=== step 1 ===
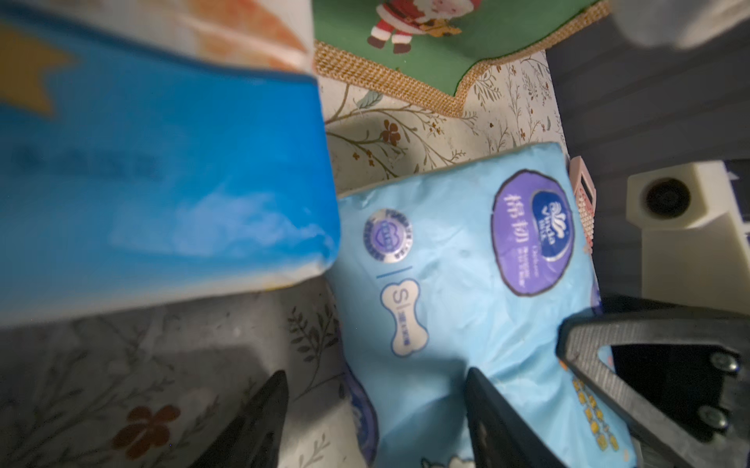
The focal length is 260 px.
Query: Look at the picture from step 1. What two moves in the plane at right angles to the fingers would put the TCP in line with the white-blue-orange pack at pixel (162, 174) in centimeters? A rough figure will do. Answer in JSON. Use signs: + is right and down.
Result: {"right_cm": -3, "down_cm": -8}
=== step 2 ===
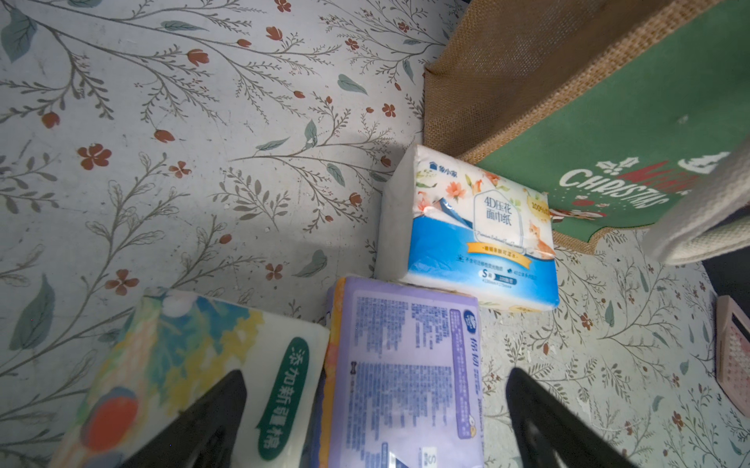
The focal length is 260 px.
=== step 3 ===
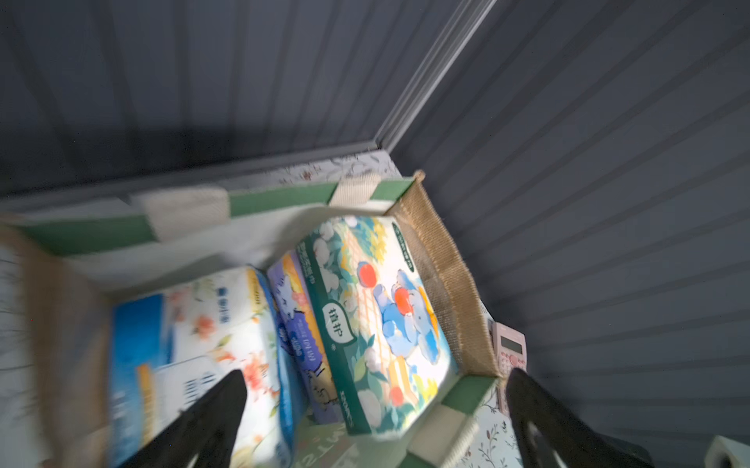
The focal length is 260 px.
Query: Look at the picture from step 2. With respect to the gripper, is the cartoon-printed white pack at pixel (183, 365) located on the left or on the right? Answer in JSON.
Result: {"answer": "left"}
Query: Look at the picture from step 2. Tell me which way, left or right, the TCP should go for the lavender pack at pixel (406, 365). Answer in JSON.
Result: {"answer": "right"}
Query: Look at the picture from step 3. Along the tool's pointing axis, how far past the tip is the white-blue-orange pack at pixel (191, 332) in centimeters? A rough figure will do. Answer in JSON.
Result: {"answer_cm": 6}
